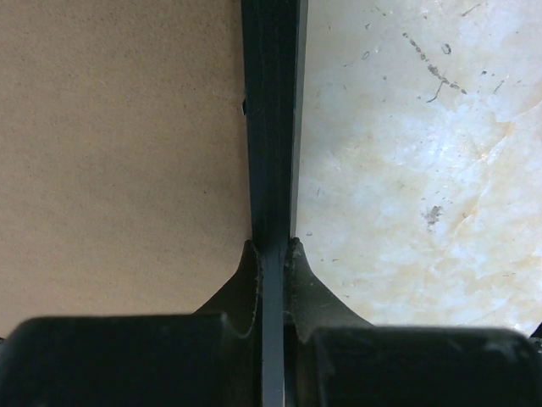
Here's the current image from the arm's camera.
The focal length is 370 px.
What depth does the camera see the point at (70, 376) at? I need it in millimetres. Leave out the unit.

32

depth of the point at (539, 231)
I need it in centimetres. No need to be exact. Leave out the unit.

16

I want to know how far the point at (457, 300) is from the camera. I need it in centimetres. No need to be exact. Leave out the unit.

20

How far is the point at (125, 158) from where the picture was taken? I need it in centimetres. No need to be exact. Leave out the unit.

18

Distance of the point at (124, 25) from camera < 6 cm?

no

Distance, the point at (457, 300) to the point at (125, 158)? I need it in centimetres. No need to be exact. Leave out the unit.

19

